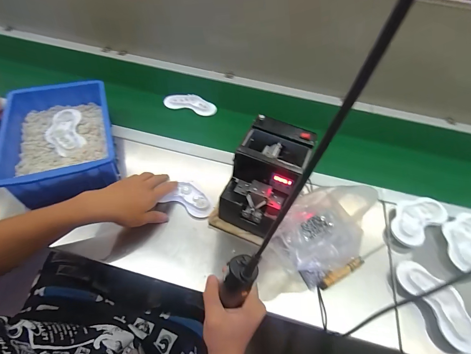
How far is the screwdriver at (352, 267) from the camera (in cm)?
49.7
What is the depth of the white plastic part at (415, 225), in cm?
57.6
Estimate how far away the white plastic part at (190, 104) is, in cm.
78.5
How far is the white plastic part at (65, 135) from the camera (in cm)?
64.1
